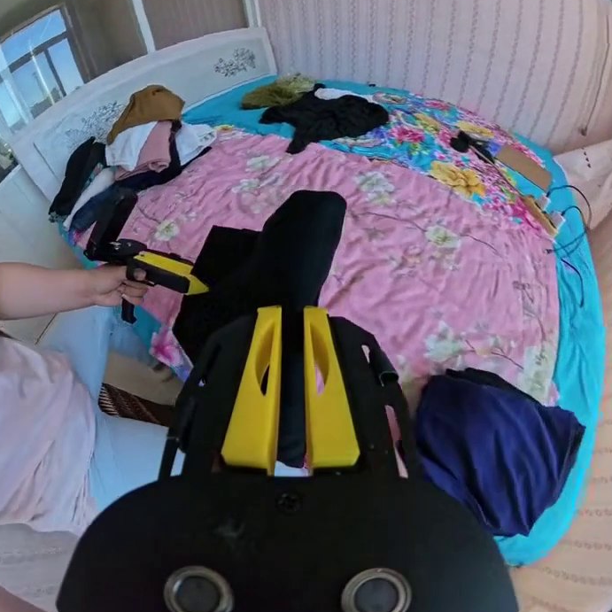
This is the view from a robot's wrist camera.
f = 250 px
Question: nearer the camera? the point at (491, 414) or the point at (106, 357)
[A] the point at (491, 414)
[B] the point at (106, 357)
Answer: [A]

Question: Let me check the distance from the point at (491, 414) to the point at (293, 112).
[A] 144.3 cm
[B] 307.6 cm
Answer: [A]

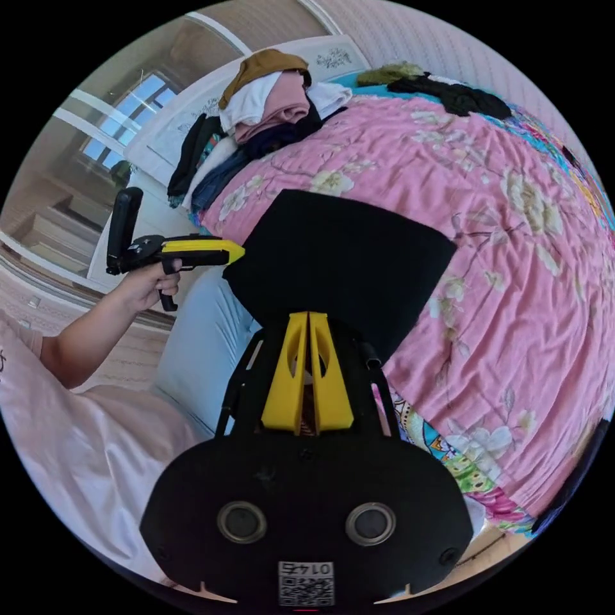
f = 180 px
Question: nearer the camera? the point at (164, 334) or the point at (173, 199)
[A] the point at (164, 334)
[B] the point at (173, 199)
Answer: [B]

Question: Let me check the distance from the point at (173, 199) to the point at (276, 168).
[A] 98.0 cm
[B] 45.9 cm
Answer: [B]

